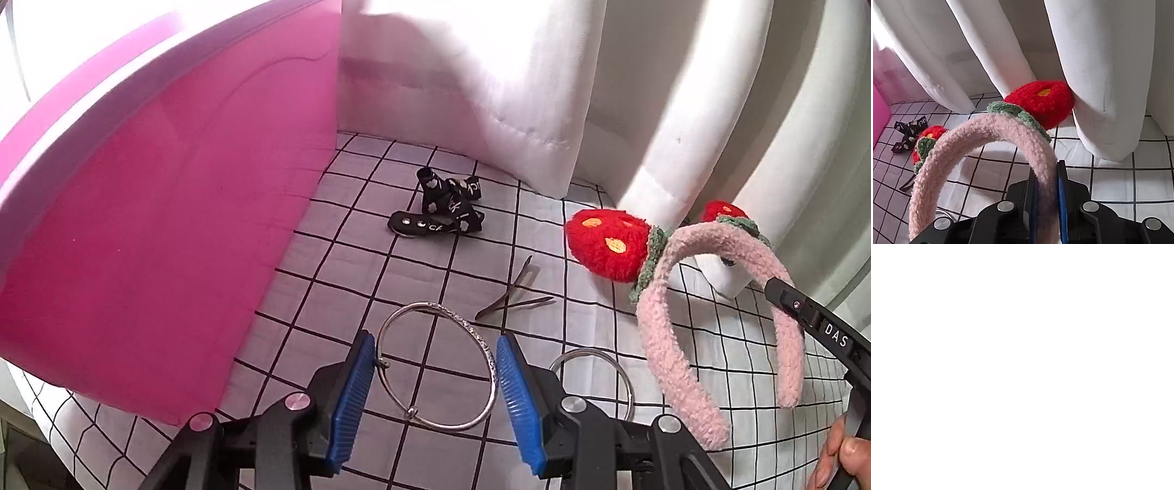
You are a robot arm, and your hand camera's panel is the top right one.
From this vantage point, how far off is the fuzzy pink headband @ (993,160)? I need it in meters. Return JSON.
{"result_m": 0.249}
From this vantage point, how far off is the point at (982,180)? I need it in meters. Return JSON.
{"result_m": 0.234}
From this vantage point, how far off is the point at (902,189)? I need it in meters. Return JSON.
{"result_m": 0.255}
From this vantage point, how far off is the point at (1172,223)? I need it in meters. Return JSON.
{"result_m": 0.137}
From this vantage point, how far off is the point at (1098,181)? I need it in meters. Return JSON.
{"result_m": 0.194}
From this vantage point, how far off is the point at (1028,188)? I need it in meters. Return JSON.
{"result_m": 0.091}
